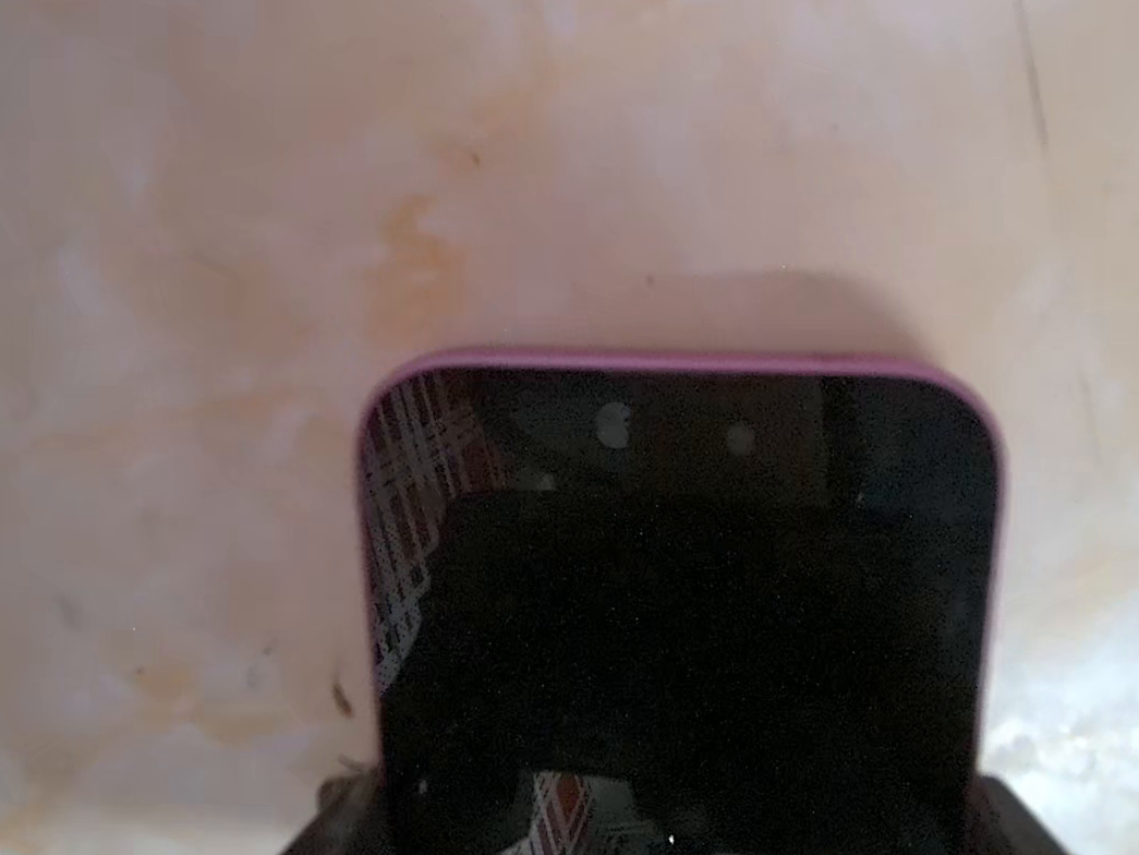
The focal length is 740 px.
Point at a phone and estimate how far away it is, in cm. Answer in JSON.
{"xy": [682, 554], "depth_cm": 8.1}
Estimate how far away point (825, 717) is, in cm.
8.3
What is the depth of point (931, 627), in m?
0.080
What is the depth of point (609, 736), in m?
0.084
